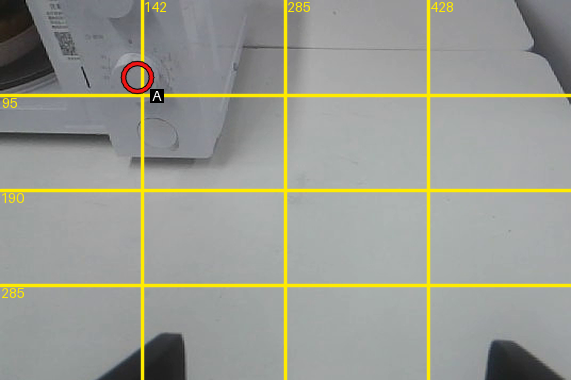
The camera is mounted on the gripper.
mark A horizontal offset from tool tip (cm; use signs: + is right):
-15.8
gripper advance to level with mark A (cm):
35.8
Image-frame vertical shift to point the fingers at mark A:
up
